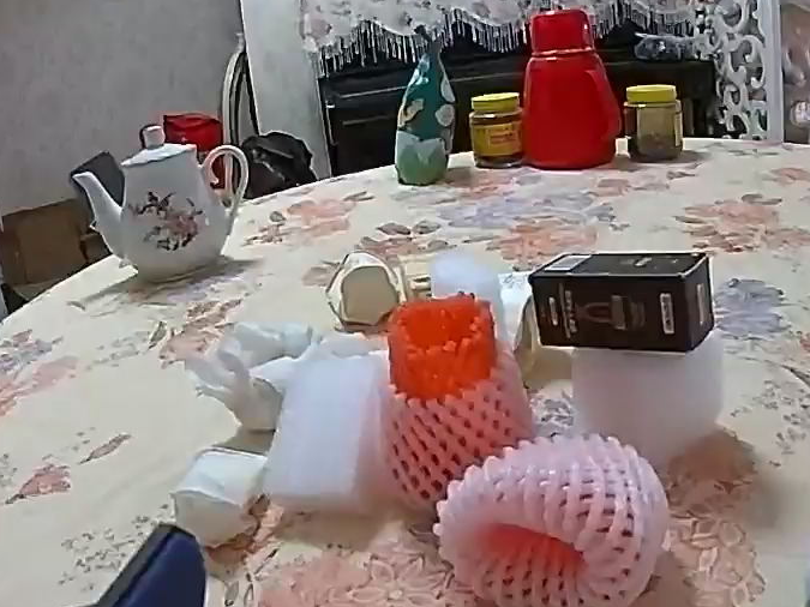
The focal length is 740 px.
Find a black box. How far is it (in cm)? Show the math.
Location: (588, 300)
Opposite edges: (533, 301), (712, 301)
Size in pixels = 712 - 533 = 179 px
Actual size ~ 9.0 cm
Distance = focal length * actual size / size in pixels = 740 * 9.0 / 179 = 37.2 cm
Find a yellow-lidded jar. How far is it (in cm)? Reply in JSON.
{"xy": [496, 116], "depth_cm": 111.7}
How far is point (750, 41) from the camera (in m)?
2.548
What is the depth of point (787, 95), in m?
2.808
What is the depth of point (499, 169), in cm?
111.0
